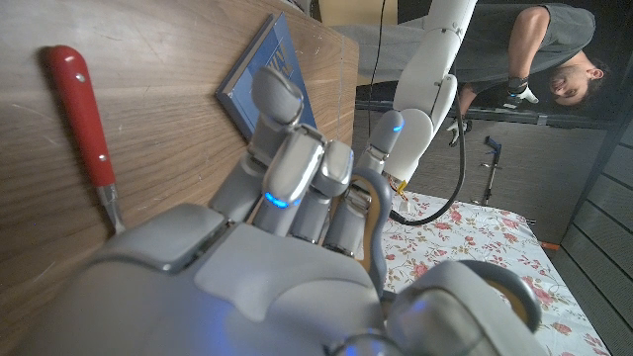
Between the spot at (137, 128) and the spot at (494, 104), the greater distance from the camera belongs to the spot at (494, 104).
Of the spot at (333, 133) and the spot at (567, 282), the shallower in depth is the spot at (333, 133).
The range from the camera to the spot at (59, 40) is 142 mm.
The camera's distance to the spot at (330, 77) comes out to 606 mm.
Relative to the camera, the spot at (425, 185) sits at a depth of 2006 mm.
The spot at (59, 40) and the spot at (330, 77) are 538 mm apart.
